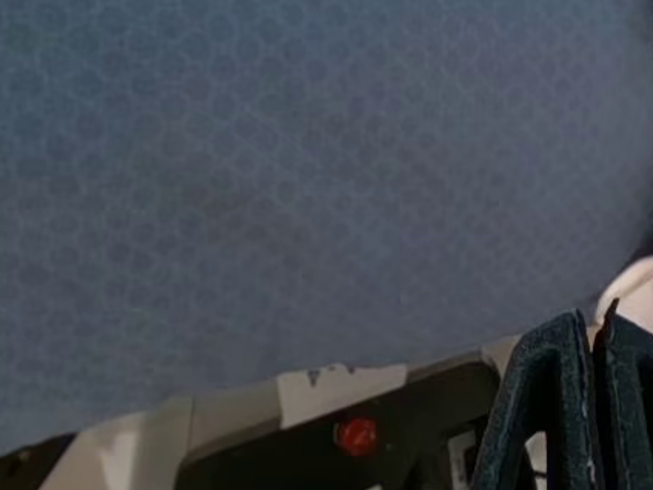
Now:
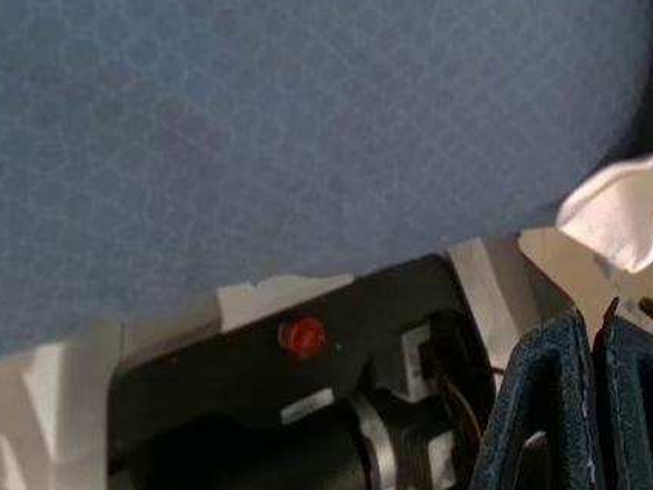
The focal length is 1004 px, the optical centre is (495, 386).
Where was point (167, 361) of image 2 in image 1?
[230, 454]
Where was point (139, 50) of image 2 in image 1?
[242, 160]
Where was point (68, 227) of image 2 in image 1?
[176, 302]
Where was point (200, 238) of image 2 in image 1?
[281, 317]
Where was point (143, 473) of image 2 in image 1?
out of view
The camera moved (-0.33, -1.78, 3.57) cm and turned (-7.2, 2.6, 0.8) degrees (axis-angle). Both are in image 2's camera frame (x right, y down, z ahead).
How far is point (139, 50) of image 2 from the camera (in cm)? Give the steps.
In image 1: (242, 160)
Lens distortion: small
Corrected for the turn = (242, 160) rotated by (7.2, -2.6, -0.8) degrees = (178, 23)
Shift in x = 178 − 139 = 39 px
Pixels from centre = 178 − 495 = -317 px
Depth = (focal length × move right − pixels from centre × move ahead) ÷ shift = (1004 × (-0.33) − (-317) × 3.57) ÷ 39 = (-331.32 − (-1131.69)) ÷ 39 = 800.37 ÷ 39 = 20.5 cm
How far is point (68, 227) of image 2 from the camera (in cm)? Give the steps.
In image 1: (176, 302)
Lens distortion: small
Corrected for the turn = (176, 302) rotated by (7.2, -2.6, -0.8) degrees = (116, 175)
Shift in y = 175 − 227 = -52 px
Pixels from centre = 175 − 386 = -211 px
Depth = (focal length × move down − pixels from centre × move ahead) ÷ shift = (1004 × (-1.78) − (-211) × 3.57) ÷ (-52) = (-1787.12 − (-753.27)) ÷ (-52) = -1033.85 ÷ (-52) = 19.9 cm
